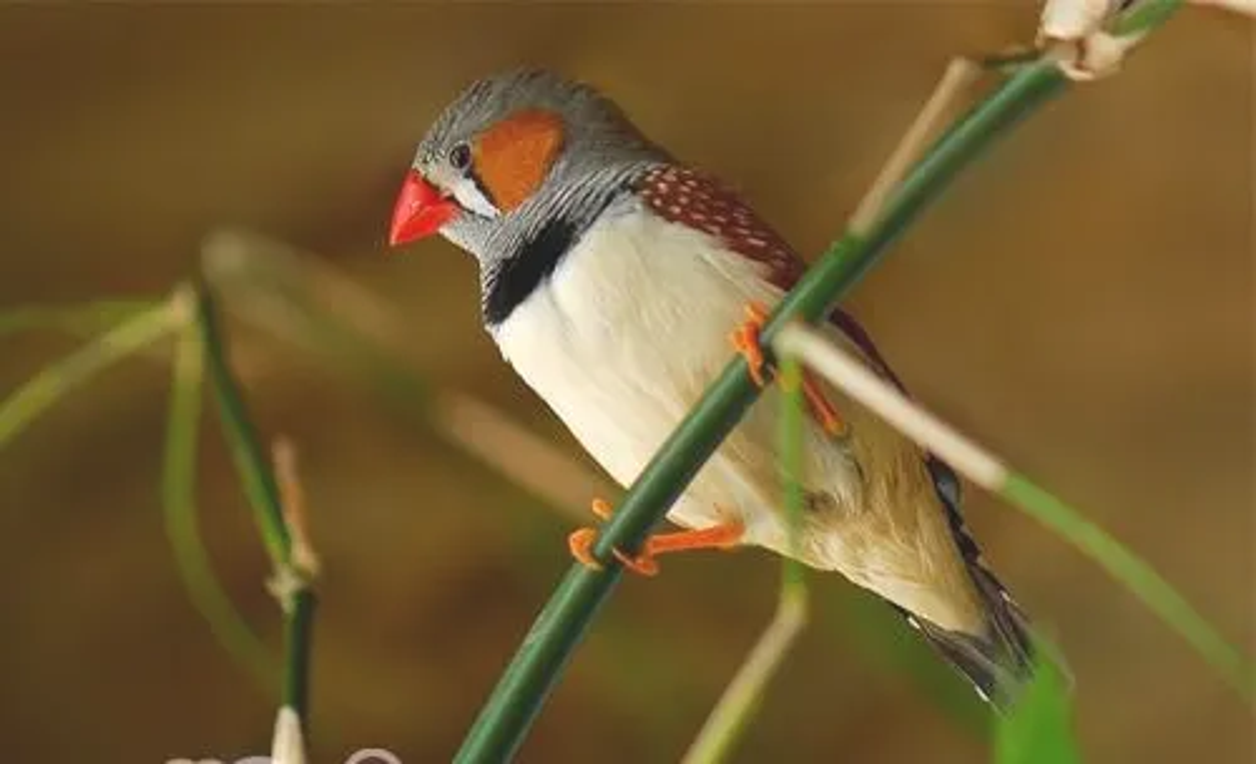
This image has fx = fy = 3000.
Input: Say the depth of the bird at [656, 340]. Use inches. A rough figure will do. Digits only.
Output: 13
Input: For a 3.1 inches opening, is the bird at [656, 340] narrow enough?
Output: yes
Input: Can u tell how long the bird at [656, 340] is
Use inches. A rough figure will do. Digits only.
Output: 4
